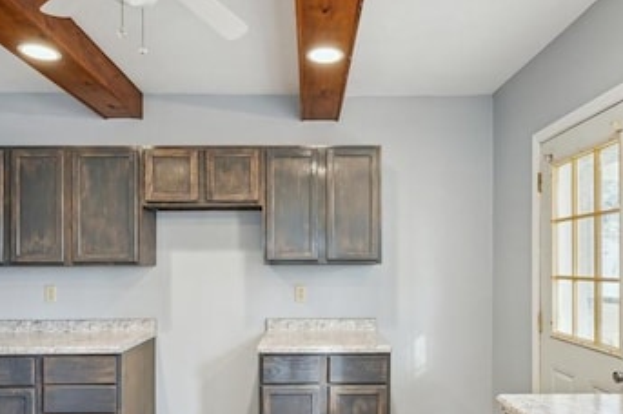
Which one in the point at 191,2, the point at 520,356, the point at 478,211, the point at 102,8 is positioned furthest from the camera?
the point at 478,211

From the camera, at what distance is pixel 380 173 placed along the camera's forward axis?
11.9 ft

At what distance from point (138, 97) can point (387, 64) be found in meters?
1.73

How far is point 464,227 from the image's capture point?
3.87 meters

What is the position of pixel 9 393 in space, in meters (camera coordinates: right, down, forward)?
(-1.73, 1.07, 3.00)

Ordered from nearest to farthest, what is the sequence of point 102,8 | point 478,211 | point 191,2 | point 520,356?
1. point 191,2
2. point 102,8
3. point 520,356
4. point 478,211

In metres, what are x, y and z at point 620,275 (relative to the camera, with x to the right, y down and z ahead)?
(1.34, 0.30, 2.29)

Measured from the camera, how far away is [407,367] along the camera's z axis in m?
3.74

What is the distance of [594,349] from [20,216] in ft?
11.3

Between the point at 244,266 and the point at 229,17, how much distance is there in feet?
6.53

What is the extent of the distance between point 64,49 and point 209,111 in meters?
1.31

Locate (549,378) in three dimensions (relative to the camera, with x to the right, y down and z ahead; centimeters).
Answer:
(134, 97, 291)

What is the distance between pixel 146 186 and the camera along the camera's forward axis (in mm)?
3567

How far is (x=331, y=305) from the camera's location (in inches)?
149

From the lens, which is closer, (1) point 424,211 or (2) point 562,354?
(2) point 562,354

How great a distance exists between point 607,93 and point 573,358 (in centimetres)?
129

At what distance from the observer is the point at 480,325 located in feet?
12.4

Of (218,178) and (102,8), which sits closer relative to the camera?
(102,8)

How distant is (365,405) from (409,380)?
2.61 feet

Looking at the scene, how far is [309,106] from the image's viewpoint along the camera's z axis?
3597 millimetres

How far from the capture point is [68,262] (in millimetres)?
3509

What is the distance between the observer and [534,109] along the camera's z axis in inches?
128
